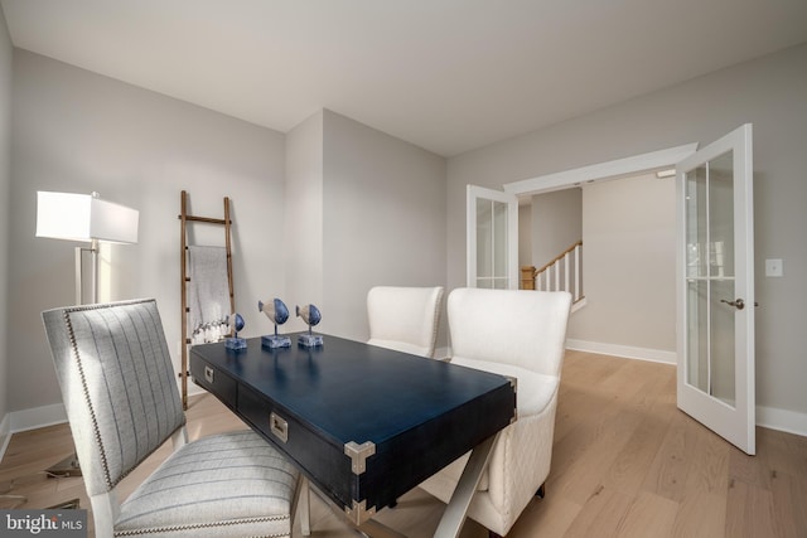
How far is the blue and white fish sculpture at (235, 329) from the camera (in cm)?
149.9
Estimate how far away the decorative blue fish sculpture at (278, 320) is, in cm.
152.5
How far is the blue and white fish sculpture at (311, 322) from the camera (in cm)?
155.9
